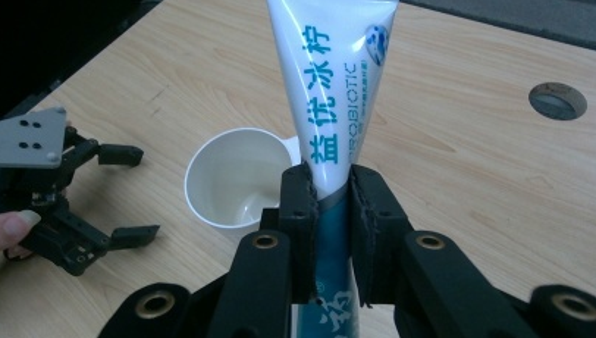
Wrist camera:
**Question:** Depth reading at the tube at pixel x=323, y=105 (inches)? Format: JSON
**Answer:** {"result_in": 3.4}

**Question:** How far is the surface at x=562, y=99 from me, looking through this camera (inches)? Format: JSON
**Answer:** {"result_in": 12.8}

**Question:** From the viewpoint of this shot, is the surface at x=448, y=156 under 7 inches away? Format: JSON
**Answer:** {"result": false}

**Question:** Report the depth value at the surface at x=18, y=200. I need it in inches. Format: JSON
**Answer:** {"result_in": 9.4}

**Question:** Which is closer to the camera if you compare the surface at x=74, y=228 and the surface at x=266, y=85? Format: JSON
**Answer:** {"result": "surface at x=74, y=228"}

